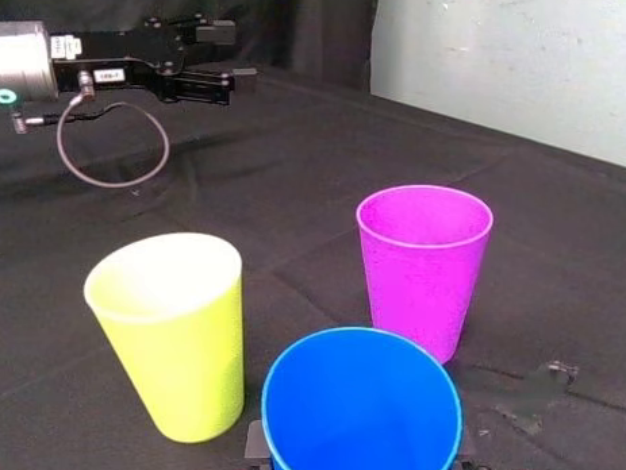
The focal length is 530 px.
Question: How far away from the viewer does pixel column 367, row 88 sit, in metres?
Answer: It's roughly 0.917 metres from the lens.

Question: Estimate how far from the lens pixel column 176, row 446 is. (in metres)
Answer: Maybe 0.242 metres.

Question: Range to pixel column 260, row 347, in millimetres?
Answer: Depth: 298 millimetres.

